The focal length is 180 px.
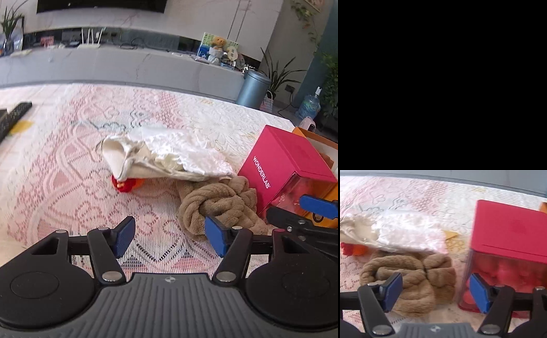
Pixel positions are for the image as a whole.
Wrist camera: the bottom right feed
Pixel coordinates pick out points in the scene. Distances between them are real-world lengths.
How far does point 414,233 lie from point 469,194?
0.983ft

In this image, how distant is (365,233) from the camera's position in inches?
10.96

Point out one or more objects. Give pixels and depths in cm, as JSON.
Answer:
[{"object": "knotted brown plush cloth", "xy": [413, 276], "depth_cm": 23.0}, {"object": "small red-orange toy", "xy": [352, 249], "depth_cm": 29.7}]

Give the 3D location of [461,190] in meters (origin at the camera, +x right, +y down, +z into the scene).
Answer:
(0.055, -0.193, 0.547)

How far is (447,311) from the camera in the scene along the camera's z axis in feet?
0.84

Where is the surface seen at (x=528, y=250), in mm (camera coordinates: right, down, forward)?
(91, -2, 185)

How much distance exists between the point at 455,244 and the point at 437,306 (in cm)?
14.1

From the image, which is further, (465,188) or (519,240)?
(465,188)

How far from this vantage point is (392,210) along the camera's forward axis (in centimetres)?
38.7

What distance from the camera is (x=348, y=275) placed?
0.940 ft

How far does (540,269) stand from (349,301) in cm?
18.5

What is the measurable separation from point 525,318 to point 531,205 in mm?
390

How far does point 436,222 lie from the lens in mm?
353

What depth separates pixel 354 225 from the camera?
0.912ft

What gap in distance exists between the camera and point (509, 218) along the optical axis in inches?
8.92

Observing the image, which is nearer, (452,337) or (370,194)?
(452,337)

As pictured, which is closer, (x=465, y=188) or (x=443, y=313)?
(x=443, y=313)

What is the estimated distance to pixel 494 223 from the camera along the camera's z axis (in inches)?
8.54
